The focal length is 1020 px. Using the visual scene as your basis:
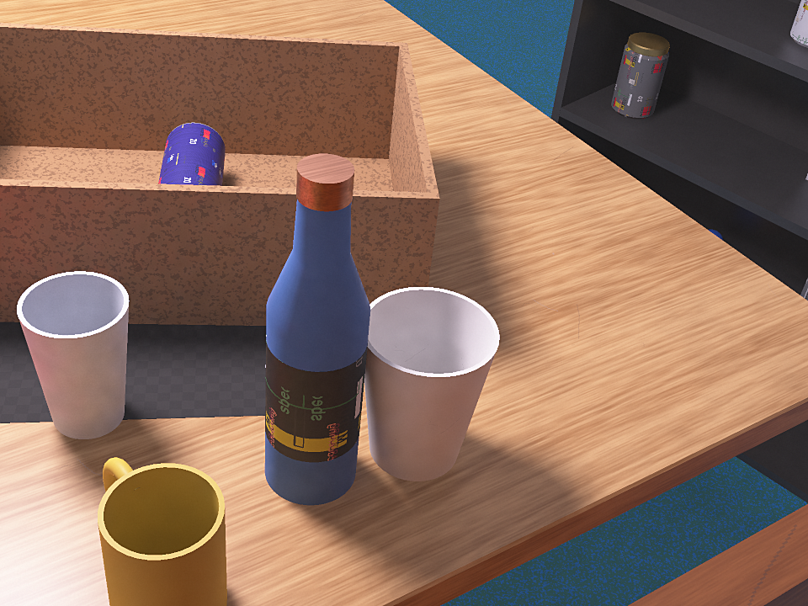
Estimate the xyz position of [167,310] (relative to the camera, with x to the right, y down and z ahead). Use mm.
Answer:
(-177, 6, 769)

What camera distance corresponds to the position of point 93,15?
119.7cm

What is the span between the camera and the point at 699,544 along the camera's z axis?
5.964ft

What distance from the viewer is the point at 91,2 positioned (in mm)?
1226

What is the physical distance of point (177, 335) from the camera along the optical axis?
2.521 ft

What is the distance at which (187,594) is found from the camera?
1.762 ft

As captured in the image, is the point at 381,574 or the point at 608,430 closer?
the point at 381,574

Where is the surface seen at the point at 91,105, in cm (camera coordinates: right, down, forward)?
(-28.5, -18.0, 93.3)

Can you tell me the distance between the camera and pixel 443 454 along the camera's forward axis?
0.66 meters

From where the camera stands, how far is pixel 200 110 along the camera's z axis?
94.5 centimetres

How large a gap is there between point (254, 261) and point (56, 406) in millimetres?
174

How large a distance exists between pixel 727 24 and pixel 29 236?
1340mm

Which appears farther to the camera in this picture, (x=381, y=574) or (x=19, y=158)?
(x=19, y=158)

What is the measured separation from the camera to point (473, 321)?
663mm

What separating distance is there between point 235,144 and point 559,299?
34.6 cm

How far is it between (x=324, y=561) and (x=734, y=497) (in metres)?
1.47

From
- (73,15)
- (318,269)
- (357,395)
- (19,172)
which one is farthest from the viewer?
(73,15)
